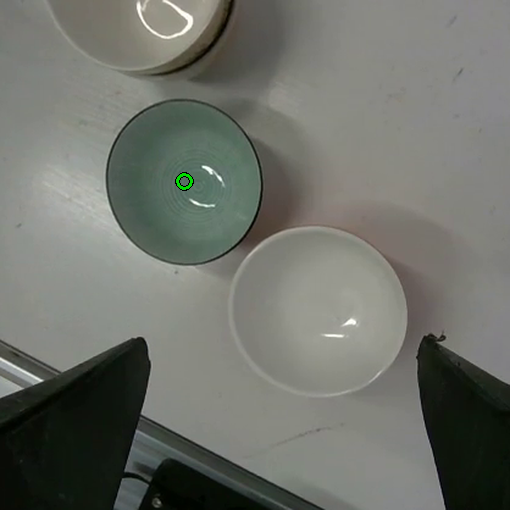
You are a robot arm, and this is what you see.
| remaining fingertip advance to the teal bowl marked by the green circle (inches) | 9 |
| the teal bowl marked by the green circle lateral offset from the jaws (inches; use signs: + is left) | 3 |
